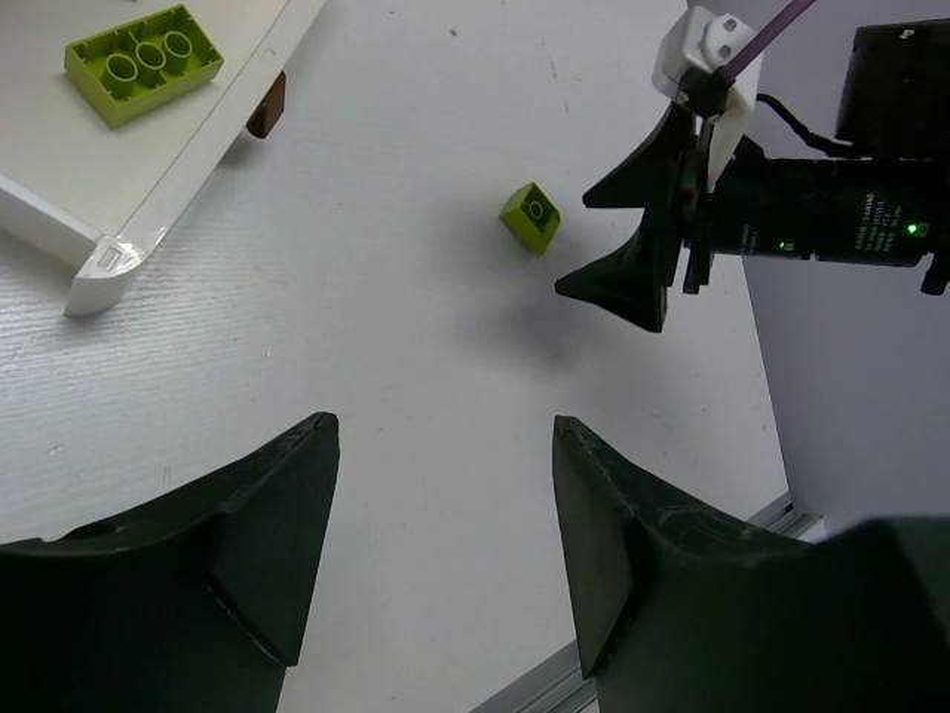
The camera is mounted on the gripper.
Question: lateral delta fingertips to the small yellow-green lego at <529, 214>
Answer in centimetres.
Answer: Right: 5.3cm

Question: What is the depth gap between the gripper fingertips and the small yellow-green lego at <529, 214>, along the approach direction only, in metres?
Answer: 0.291m

